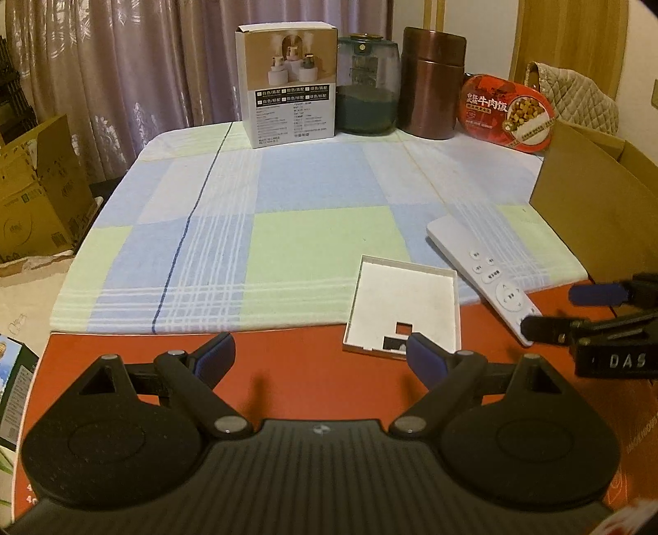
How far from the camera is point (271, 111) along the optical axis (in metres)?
0.387

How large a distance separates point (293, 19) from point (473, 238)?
117.9 centimetres

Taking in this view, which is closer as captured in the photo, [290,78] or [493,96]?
[290,78]

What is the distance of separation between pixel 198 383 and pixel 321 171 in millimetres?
333

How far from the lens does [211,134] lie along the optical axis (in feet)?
1.526

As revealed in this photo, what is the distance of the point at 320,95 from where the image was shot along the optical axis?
0.393 meters

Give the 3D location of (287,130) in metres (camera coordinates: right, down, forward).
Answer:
(-0.053, -0.191, 0.416)

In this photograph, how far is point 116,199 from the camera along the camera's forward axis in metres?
0.335

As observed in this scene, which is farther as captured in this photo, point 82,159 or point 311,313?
point 82,159

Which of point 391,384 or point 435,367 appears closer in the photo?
point 435,367

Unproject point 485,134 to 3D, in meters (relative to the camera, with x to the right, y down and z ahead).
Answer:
(0.296, -0.234, 0.475)

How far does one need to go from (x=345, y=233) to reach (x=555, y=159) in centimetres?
27.4

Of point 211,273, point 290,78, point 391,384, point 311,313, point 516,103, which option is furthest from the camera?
point 516,103

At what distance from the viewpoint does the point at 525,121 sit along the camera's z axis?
433 millimetres

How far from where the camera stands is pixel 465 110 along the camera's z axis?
0.466 metres

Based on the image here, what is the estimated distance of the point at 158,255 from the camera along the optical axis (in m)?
0.267

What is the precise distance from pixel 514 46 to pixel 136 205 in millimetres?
765

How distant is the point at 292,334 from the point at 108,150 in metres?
1.497

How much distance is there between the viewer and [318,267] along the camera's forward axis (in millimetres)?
259

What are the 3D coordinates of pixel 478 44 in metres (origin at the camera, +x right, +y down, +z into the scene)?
(0.387, -0.544, 0.550)

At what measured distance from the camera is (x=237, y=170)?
376 mm

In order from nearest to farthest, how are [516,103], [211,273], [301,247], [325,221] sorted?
[211,273], [301,247], [325,221], [516,103]

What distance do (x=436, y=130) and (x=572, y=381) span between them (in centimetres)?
42.4
